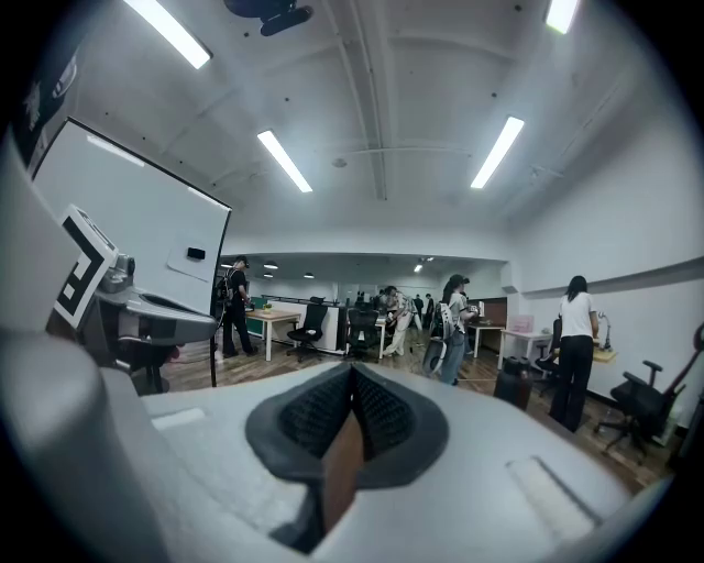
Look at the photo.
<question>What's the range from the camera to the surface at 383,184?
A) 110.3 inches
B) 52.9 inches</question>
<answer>A</answer>
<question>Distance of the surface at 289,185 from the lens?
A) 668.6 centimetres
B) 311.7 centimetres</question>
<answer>B</answer>
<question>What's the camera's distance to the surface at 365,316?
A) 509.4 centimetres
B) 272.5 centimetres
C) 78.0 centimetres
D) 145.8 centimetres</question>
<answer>B</answer>
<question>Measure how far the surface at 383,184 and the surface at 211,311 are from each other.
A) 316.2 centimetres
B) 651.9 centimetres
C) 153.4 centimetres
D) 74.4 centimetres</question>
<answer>A</answer>
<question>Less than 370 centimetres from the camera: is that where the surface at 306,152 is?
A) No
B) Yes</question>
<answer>B</answer>
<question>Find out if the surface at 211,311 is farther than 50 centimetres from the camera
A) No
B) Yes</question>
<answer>B</answer>
